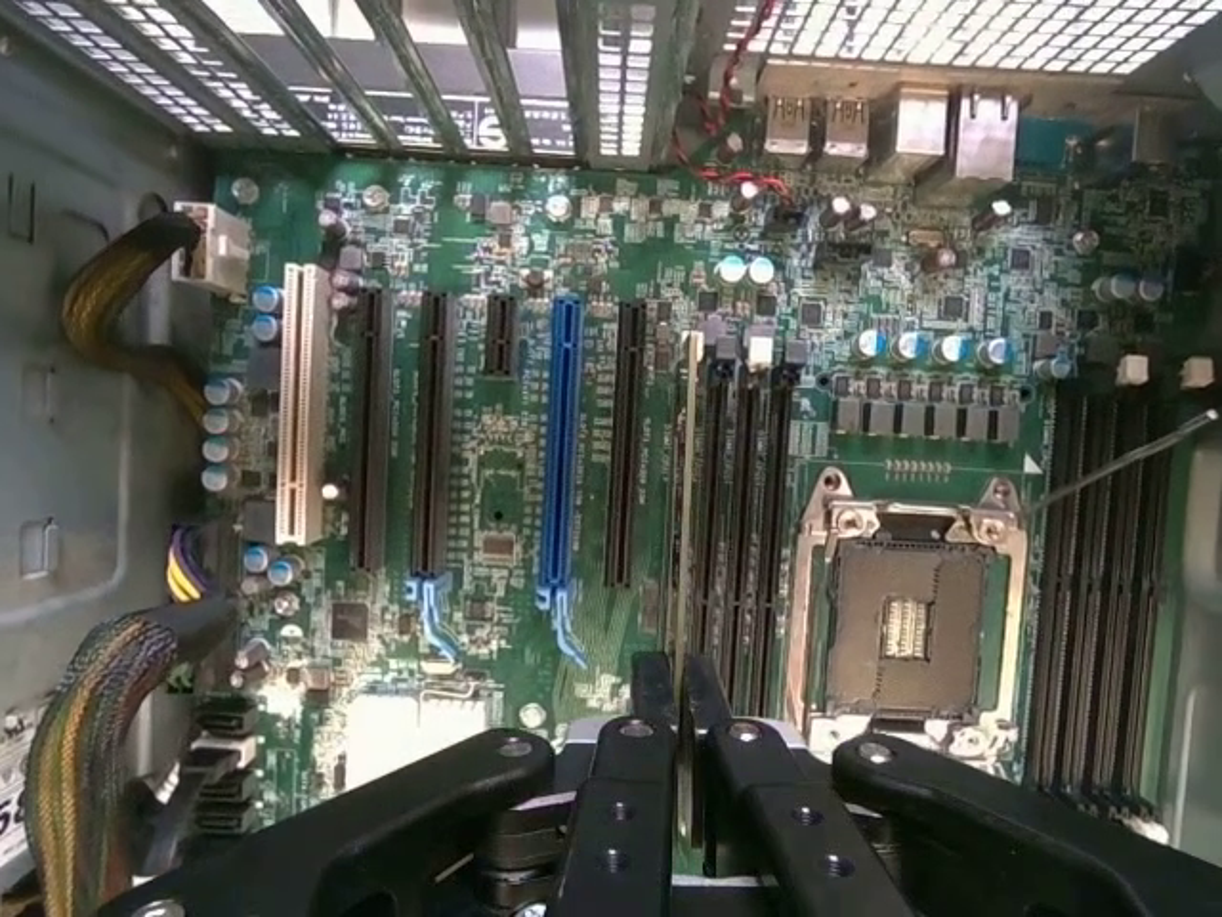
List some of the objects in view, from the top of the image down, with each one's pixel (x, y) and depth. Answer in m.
white power connector: [220, 262]; 0.218 m
braided cable bundle: [100, 291]; 0.170 m
white power connector: [1133, 369]; 0.222 m
white power connector: [1198, 373]; 0.224 m
green computer motherboard: [577, 425]; 0.239 m
braided cable bundle: [75, 776]; 0.161 m

